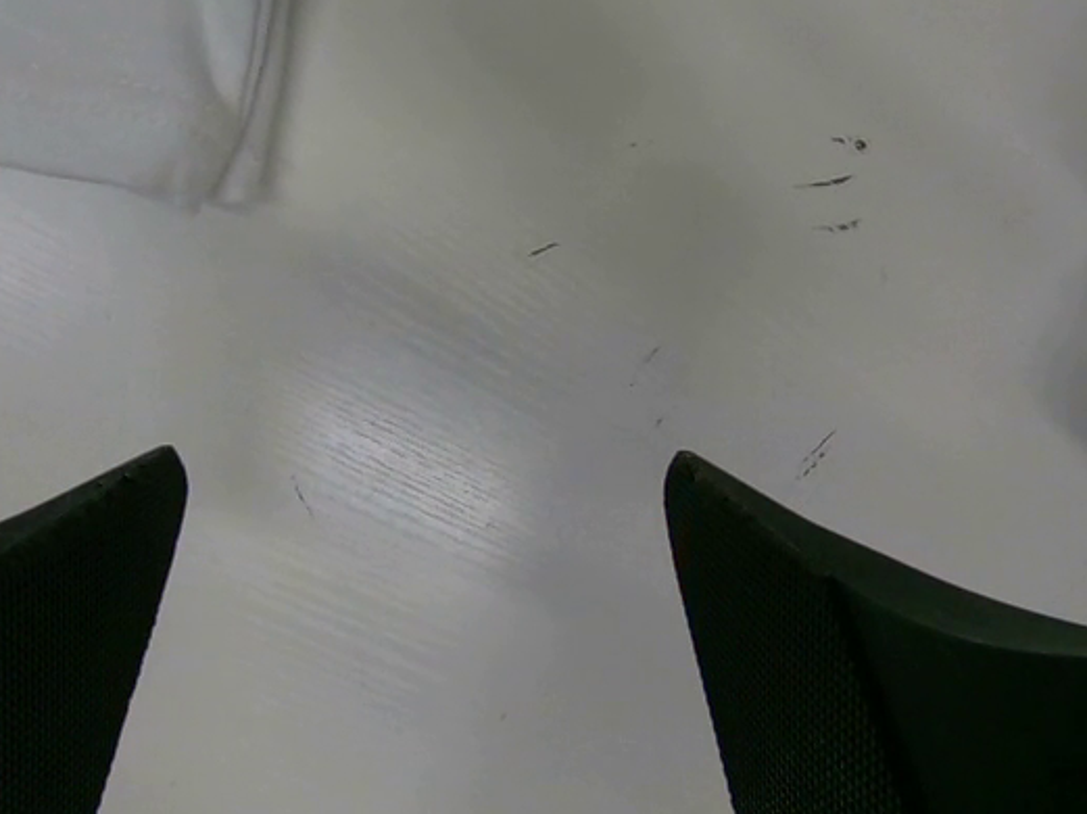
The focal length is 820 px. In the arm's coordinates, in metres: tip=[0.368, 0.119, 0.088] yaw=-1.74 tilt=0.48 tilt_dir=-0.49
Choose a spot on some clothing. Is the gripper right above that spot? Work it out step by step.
Clothing: at (40, 13)
Going straight down, the gripper lands at: (387, 320)
Gap right in the picture ≈ -0.072 m
Gap up in the picture ≈ 0.075 m
Picture right, in the arm's axes = (cos(yaw), sin(yaw)) = (cos(-1.74), sin(-1.74)) = (-0.168, -0.986)
Picture up, in the arm's axes = (-sin(yaw), cos(yaw)) = (0.986, -0.168)
Move = gap right * picture right + gap up * picture up = -0.072 * (-0.168, -0.986) + 0.075 * (0.986, -0.168) = (0.086, 0.058) m
Target = tip + move = (0.368, 0.119) + (0.086, 0.058) = (0.454, 0.177) m
Distance to move = sqrt(0.086^2 + 0.058^2) = 0.104 m
Lined up (within 0.02 m)? 0.104 >= 0.02, so no
